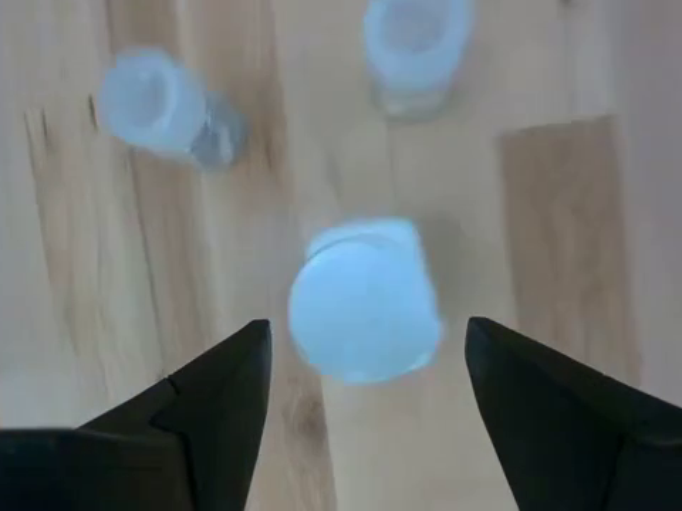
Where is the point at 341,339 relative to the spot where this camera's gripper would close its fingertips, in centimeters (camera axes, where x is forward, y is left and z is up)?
(1.3, 0.6, -0.2)

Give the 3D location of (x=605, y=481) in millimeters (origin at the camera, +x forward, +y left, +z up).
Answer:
(62, -35, -30)

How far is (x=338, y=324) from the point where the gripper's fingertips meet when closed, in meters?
0.015

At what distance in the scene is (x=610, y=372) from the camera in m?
0.195

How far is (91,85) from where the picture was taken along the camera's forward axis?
0.217 m

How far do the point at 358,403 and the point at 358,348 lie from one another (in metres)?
0.098

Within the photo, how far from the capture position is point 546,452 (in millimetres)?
75

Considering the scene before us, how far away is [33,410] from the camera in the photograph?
9.14 inches

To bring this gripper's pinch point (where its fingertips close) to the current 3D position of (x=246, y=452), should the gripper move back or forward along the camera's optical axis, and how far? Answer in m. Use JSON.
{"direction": "back", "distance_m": 0.026}

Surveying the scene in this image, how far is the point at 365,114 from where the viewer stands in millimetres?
201

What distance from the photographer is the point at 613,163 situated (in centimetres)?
19.0

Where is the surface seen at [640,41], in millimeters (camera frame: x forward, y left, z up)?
(186, -118, 85)

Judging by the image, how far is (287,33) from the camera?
204mm

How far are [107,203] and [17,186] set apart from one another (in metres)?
0.051

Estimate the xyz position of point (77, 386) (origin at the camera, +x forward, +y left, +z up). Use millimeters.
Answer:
(228, 135, -67)

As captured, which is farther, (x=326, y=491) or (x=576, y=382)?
(x=326, y=491)

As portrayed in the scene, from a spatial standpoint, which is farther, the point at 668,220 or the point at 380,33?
the point at 668,220

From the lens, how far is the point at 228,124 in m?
0.194

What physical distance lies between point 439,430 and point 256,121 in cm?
16.2

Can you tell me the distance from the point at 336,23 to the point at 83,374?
20.8 centimetres

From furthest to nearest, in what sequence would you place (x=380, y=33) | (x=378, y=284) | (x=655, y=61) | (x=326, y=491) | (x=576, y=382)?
1. (x=326, y=491)
2. (x=655, y=61)
3. (x=380, y=33)
4. (x=378, y=284)
5. (x=576, y=382)

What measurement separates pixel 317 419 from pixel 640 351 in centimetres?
14.1

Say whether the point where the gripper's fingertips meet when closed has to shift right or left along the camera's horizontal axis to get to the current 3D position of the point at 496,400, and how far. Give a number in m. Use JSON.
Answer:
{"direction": "right", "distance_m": 0.024}

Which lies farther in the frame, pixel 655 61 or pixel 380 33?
pixel 655 61

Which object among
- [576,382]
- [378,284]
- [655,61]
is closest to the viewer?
[576,382]

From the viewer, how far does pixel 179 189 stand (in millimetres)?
215

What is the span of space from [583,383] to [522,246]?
132mm
